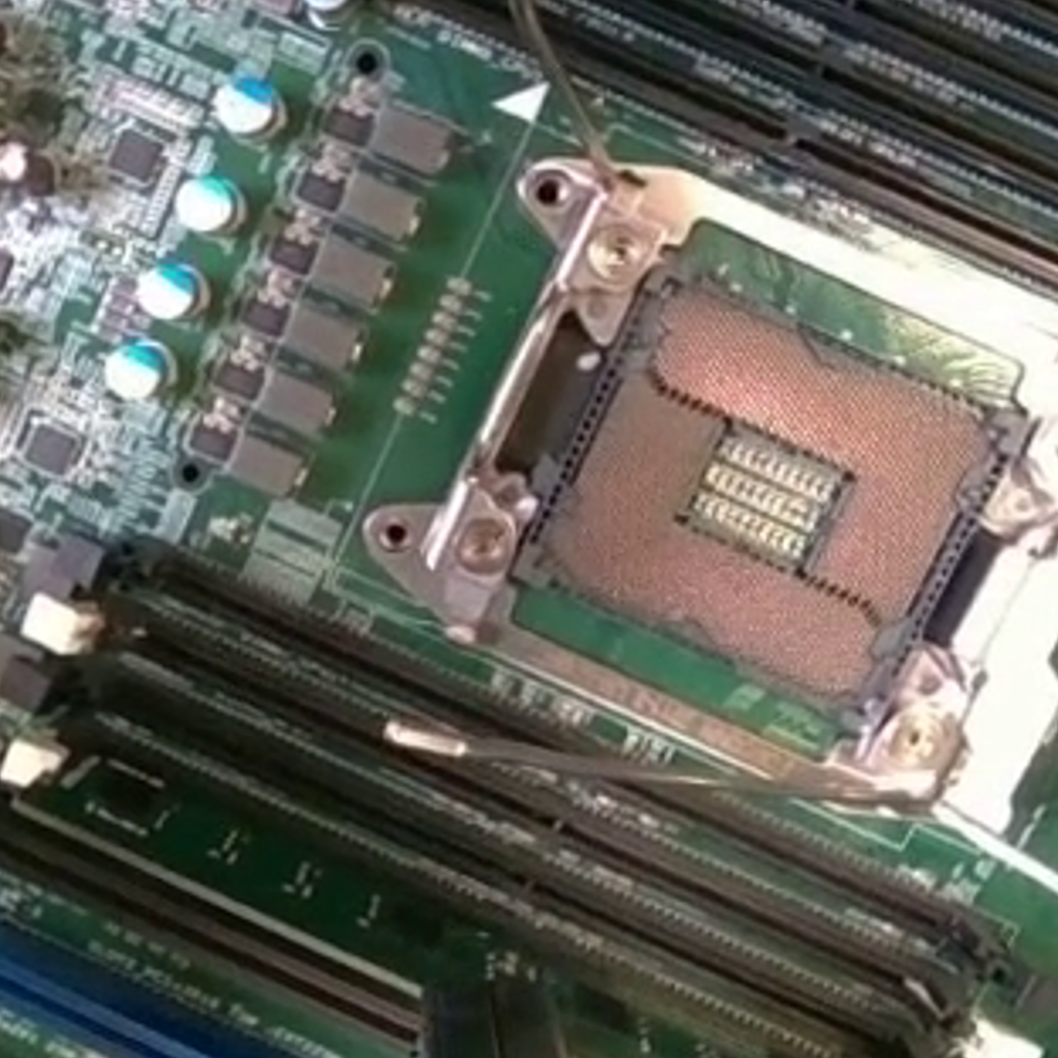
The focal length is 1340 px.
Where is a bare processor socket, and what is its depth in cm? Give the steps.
Pixel: (754, 479)
Edges: (671, 733), (883, 267)
Size in pixels = sqrt((883 - 671)**2 + (733 - 267)**2) = 512 px
Real size ~ 7.6 cm
Distance = focal length * real size / size in pixels = 1340 * 7.6 / 512 = 19.9 cm
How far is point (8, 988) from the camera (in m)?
0.206
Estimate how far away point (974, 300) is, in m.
0.193
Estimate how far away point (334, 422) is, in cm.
20.3
